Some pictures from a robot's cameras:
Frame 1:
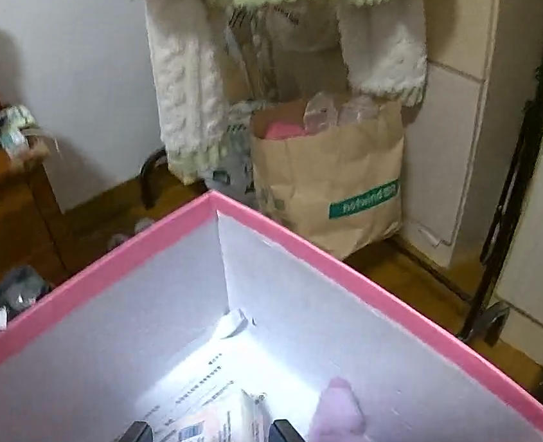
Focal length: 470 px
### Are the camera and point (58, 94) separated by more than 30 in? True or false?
true

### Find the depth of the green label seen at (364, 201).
roughly 38.2 in

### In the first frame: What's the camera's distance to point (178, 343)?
roughly 10.6 in

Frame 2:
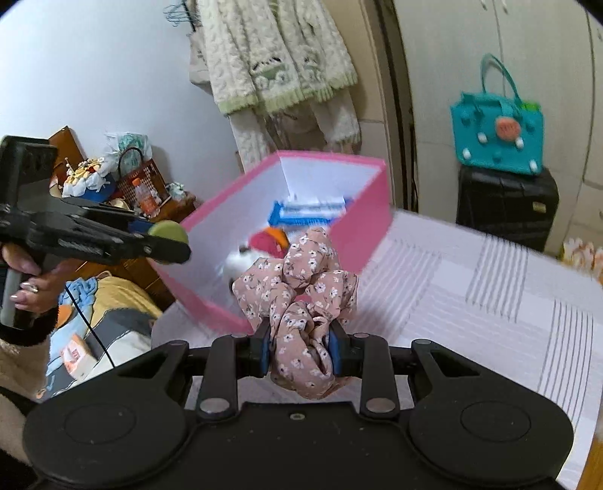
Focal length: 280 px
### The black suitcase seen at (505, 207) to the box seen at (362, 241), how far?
roughly 25.8 in

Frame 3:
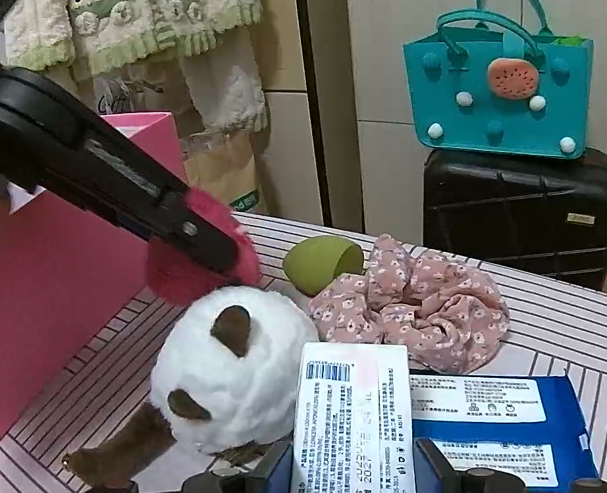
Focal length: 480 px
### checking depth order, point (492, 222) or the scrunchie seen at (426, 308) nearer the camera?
the scrunchie seen at (426, 308)

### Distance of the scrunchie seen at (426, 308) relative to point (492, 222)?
roughly 23.2 in

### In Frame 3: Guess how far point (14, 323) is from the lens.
roughly 10.0 in

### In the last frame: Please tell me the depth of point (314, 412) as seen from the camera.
roughly 5.7 in

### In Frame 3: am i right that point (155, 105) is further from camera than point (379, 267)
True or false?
true

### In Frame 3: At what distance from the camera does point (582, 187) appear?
roughly 27.2 in

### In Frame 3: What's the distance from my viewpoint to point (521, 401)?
roughly 8.1 in

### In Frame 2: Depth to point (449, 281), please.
roughly 12.4 in

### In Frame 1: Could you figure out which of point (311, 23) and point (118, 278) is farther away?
point (311, 23)

